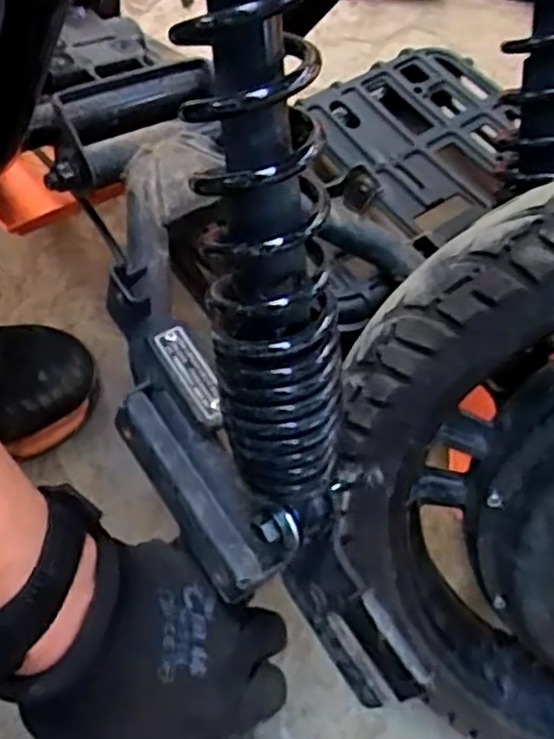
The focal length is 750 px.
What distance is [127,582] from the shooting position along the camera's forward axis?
334 mm

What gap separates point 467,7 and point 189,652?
2.408ft

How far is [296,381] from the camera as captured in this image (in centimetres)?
27.2

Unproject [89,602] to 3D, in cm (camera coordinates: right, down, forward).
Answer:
(-7.4, 9.1, 30.4)

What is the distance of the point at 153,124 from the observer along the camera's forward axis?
458mm

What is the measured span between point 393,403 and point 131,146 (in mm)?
234

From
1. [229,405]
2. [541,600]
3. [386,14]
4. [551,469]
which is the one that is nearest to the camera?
[229,405]

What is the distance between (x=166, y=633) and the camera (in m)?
0.33

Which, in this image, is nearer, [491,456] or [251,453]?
[251,453]

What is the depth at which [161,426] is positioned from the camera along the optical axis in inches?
14.18

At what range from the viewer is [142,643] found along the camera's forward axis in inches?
12.67

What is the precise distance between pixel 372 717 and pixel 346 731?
0.02m

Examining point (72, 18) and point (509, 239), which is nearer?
point (509, 239)

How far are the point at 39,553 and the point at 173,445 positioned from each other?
0.09 metres

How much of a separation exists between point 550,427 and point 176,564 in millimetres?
182

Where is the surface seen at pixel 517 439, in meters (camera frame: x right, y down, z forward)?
(0.113, 0.031, 0.366)

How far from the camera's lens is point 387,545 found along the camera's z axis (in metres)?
0.39

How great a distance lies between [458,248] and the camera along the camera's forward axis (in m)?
0.32

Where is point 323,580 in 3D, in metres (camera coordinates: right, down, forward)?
(0.020, 0.093, 0.351)

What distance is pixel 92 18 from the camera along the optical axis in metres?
0.48

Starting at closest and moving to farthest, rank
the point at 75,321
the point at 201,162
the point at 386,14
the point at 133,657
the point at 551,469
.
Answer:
the point at 133,657, the point at 551,469, the point at 201,162, the point at 75,321, the point at 386,14

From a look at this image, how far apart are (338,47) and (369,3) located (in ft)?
0.24

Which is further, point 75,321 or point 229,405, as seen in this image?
point 75,321
